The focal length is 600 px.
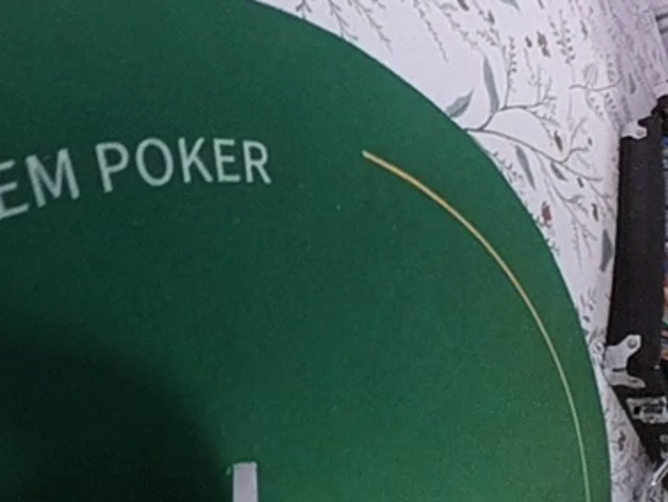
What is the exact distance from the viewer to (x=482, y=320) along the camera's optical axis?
213mm

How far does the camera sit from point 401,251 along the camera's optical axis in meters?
0.182

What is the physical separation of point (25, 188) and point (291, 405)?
0.259ft

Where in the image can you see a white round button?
[245,499]

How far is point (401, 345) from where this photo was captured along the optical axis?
175 millimetres

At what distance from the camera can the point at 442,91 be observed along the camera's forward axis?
0.222 metres

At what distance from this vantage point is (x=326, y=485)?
147mm

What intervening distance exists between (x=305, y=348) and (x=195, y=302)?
34 millimetres

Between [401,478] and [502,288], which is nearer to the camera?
[401,478]

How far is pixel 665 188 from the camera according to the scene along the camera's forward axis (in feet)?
1.187

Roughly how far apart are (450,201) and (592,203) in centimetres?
16.6

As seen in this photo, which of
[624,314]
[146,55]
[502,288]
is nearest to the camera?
[146,55]

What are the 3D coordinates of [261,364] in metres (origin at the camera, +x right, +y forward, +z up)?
(-0.016, 0.137, -0.026)

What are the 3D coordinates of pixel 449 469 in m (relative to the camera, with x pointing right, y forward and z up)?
(0.039, 0.186, -0.070)

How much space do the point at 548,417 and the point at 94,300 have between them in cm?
20.4

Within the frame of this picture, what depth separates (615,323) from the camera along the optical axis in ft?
1.048

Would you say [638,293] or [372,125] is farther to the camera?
[638,293]

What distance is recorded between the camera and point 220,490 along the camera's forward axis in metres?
0.124
